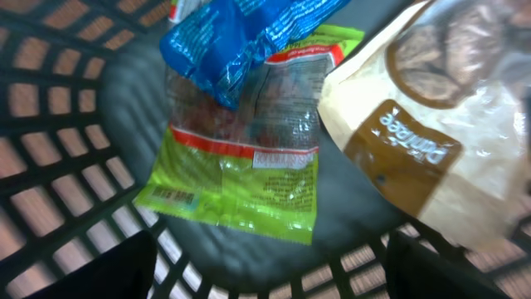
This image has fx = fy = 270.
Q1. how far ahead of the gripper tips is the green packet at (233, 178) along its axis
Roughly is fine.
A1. Roughly 9 cm

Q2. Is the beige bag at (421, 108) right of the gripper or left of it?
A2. Right

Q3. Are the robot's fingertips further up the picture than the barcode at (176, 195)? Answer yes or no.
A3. No

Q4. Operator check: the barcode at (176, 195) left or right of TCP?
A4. Left

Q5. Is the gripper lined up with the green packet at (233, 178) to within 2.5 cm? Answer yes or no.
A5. No

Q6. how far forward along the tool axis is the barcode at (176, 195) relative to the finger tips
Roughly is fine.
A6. Roughly 11 cm

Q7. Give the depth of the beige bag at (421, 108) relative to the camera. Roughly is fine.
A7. Roughly 18 cm

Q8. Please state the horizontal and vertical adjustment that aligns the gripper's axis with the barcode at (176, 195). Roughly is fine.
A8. 7 cm left, 6 cm down

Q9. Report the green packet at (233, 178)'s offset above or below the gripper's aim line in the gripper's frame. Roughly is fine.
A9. 3 cm down

